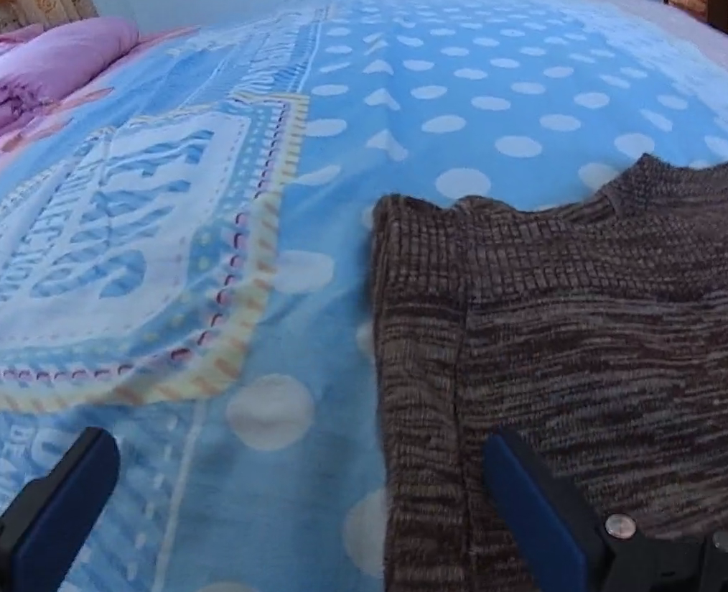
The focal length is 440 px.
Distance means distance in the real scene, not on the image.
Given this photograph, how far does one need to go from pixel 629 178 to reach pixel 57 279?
32.5cm

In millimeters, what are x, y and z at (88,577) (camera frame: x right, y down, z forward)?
(-83, 90, 97)

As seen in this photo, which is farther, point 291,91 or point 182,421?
point 291,91

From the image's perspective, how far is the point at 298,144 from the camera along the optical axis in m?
0.275

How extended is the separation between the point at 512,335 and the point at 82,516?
13.6cm

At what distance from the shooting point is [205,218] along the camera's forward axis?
22.7cm

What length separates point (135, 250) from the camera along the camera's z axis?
0.707 ft

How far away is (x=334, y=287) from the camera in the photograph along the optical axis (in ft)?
0.591

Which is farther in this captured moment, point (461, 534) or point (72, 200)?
point (72, 200)

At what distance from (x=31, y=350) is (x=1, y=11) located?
4.332ft

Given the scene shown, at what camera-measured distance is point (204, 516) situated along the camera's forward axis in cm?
11.5

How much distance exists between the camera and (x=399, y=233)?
0.177m

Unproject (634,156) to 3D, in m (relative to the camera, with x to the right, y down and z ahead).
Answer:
(0.181, -0.090, 0.238)

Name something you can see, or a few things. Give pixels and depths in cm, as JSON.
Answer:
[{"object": "folded purple quilt", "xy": [8, 91], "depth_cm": 51.5}, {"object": "brown knitted sweater vest", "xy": [633, 364], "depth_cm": 13.0}]

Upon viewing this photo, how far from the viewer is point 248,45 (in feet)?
1.740

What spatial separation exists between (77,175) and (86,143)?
0.081 m

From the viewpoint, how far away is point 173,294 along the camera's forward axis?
186 millimetres

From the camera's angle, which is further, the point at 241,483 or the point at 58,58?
the point at 58,58
